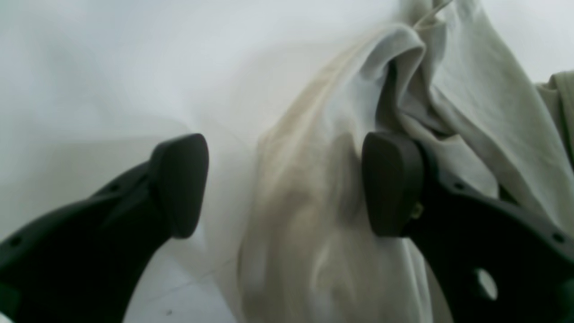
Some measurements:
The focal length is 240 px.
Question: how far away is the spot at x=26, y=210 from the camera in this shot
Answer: 0.11 meters.

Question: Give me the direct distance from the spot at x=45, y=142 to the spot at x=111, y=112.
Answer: 0.03 meters.

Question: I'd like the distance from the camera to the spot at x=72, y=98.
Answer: 0.11 meters.

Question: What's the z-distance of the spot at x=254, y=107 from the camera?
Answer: 0.14 meters.

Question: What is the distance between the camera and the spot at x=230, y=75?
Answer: 0.14 meters.

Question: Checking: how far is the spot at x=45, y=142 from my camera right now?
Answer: 0.11 meters.

